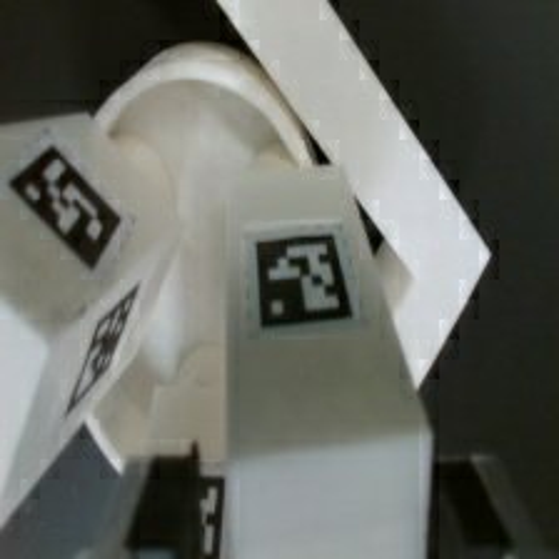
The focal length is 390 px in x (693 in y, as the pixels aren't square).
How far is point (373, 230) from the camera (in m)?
0.162
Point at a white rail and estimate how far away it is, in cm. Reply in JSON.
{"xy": [375, 150], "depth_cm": 13.1}
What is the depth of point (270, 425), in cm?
6.7
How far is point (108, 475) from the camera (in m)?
0.192
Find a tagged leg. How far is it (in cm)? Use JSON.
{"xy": [305, 325], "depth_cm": 8.0}
